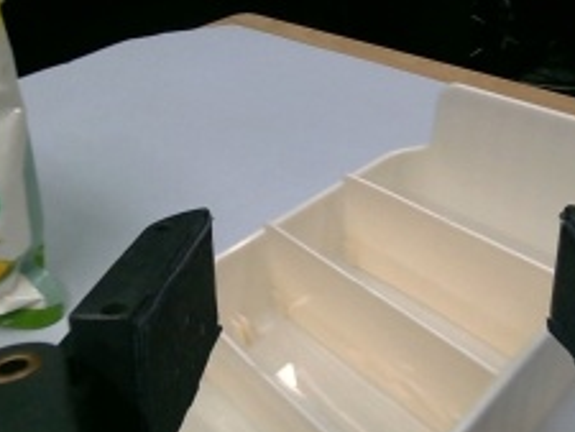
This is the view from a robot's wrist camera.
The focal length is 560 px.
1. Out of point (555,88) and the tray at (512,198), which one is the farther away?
Point (555,88).
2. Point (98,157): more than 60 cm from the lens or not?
No.
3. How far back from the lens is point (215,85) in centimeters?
Approximately 53.6 cm.
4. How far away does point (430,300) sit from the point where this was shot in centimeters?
Approximately 26.5 cm.
